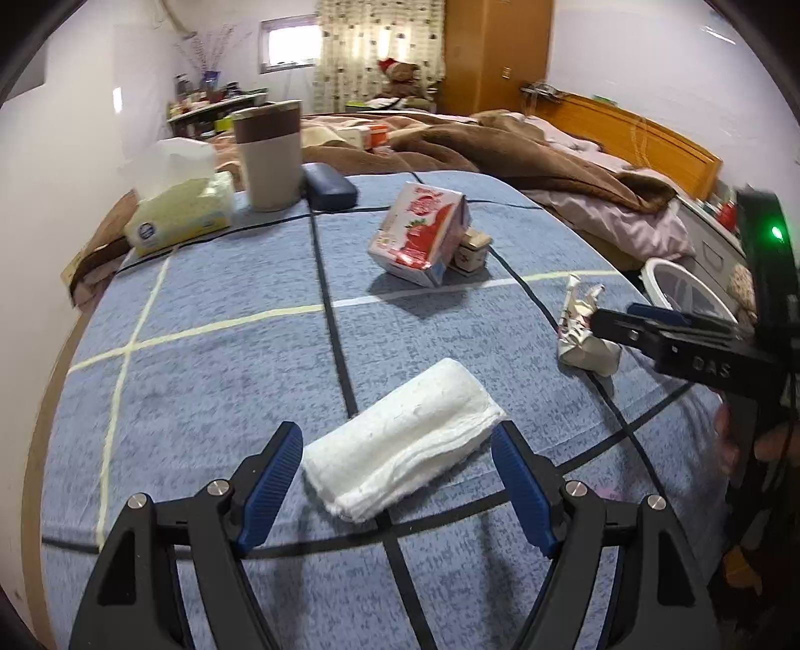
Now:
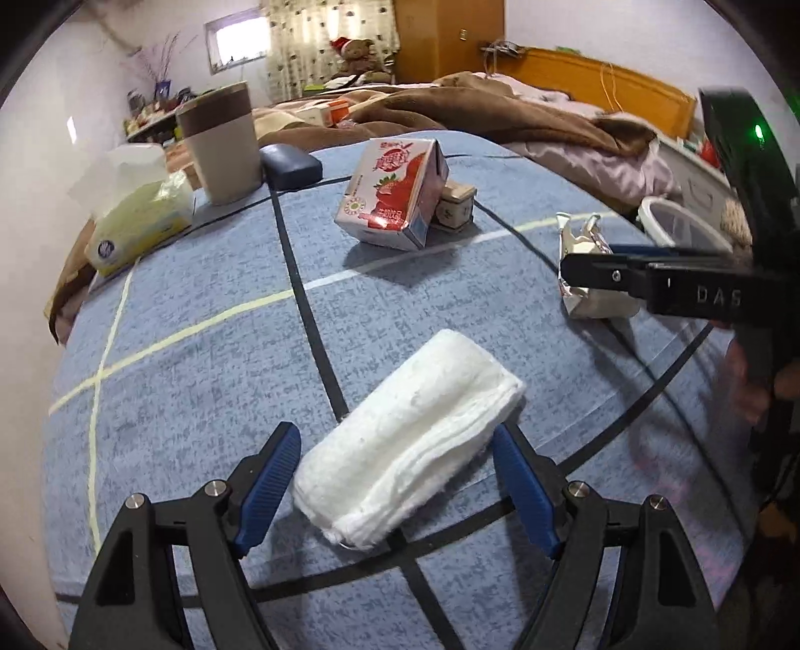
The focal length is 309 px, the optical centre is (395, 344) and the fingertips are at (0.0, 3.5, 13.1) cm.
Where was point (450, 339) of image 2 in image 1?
[450, 366]
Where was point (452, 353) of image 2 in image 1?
[451, 378]
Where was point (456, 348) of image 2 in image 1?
[455, 374]
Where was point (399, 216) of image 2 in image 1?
[423, 257]
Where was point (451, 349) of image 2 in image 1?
[451, 375]
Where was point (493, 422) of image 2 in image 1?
[475, 438]
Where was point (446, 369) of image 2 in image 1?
[444, 390]
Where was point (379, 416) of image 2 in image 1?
[386, 418]
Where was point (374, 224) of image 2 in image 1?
[401, 260]
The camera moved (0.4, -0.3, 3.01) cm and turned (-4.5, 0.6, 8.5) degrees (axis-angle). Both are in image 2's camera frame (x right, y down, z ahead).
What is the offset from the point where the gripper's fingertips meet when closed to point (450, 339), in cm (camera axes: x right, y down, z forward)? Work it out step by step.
In image 1: (450, 366)
Lens distortion: small
Corrected for the turn = (450, 366) rotated by (4.5, -0.6, -8.5) degrees = (447, 334)
Parallax in y = 334 - 339 = -5 px, too small to triangulate
Depth ~ 13.4 cm
Right of the camera = (x - centre x) * depth / focal length = (450 - 395) * 13.4 / 309 = 2.4 cm
Down from the camera = (y - centre y) * depth / focal length = (339 - 344) * 13.4 / 309 = -0.2 cm
From the fingertips = (right, down, depth) - fingertips = (2.4, -0.2, 13.4) - (0.0, 3.5, 13.1) = (2.4, -3.7, 0.3) cm
If I closed now, would that point be between the fingertips? no
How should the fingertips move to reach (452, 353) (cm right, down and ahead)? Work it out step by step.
In image 1: (451, 378)
Lens distortion: small
Corrected for the turn = (451, 378) rotated by (4.5, -0.6, -8.5) degrees = (450, 345)
Parallax in y = 345 - 353 = -8 px, too small to triangulate
Depth ~ 12.8 cm
Right of the camera = (x - centre x) * depth / focal length = (452 - 395) * 12.8 / 309 = 2.4 cm
Down from the camera = (y - centre y) * depth / focal length = (353 - 344) * 12.8 / 309 = 0.4 cm
From the fingertips = (right, down, depth) - fingertips = (2.4, 0.4, 12.8) - (0.0, 3.5, 13.1) = (2.4, -3.1, -0.3) cm
If I closed now, would that point be between the fingertips? no
